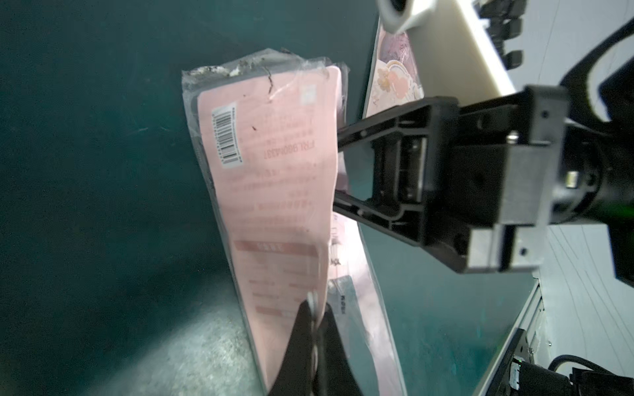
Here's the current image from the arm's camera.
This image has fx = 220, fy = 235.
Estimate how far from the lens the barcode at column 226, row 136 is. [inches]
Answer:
4.0
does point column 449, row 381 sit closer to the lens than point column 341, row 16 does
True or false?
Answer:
false
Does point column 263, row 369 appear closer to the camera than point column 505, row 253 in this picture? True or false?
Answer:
false
